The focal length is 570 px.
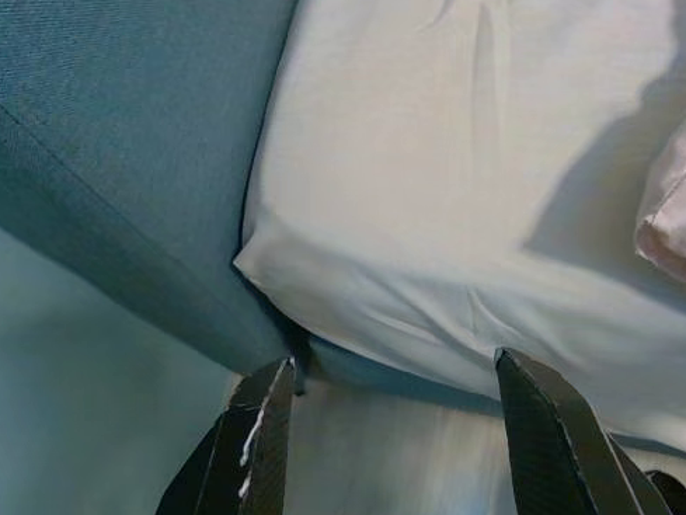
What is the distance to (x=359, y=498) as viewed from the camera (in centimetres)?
76.9

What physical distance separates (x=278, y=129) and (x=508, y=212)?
17.6 centimetres

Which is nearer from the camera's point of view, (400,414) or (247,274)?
(247,274)

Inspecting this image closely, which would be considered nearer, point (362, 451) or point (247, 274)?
point (247, 274)

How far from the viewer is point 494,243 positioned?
372 millimetres

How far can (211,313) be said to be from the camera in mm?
447

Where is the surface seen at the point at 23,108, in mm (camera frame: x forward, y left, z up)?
(225, 125, 58)

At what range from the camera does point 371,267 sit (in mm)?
385

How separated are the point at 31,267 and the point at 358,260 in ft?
0.677

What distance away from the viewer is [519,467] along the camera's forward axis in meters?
0.095

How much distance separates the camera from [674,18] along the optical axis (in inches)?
17.17

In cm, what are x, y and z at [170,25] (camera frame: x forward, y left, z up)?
(30.1, 9.0, 12.0)

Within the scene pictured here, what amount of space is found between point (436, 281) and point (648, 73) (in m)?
0.222

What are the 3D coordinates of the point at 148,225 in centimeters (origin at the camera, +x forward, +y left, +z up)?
(31.9, 10.8, 1.8)

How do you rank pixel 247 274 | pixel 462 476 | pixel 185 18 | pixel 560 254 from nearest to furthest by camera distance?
pixel 185 18, pixel 560 254, pixel 247 274, pixel 462 476

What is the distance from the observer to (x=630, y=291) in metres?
0.338

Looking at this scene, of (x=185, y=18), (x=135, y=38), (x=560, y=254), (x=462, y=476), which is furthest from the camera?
(x=462, y=476)

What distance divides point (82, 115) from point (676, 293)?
1.072 ft

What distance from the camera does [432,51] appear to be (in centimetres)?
44.5

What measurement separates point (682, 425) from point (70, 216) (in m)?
0.432

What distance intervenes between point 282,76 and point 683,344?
1.092 ft

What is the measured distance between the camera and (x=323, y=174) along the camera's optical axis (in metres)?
0.405
